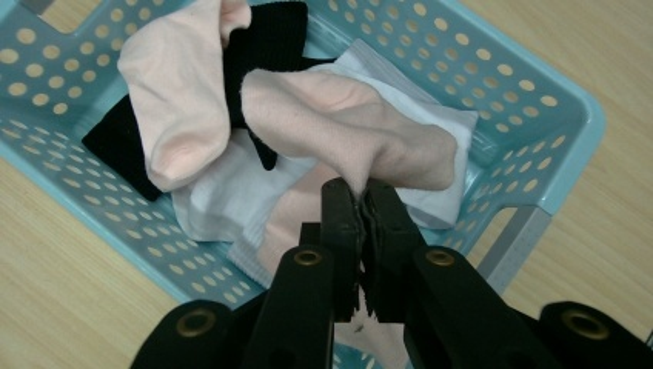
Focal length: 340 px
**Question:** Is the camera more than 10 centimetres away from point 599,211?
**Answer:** Yes.

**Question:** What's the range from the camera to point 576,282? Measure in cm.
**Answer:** 24.4 centimetres.

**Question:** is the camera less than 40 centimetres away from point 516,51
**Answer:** Yes.

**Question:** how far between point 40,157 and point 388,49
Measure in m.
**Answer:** 0.226 metres.

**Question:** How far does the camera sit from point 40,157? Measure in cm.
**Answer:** 18.0 centimetres.

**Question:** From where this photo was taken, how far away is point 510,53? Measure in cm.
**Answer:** 17.8 centimetres.

